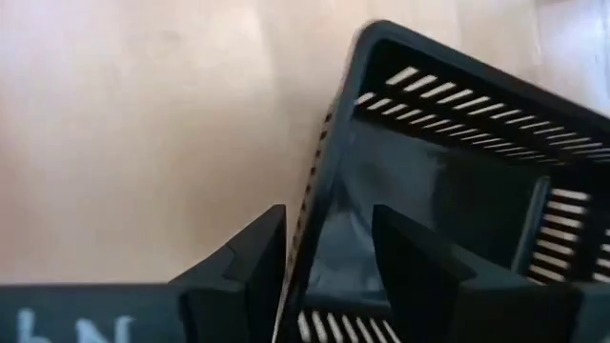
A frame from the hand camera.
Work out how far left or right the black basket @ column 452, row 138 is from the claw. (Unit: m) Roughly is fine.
Right 0.06 m

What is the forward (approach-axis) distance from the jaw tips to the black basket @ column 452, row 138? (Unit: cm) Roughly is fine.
5 cm

